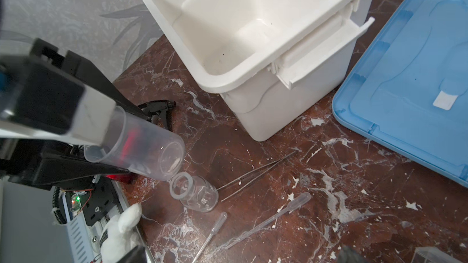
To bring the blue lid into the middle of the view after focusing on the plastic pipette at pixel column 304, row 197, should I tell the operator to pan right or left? right
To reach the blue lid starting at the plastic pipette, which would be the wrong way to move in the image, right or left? left
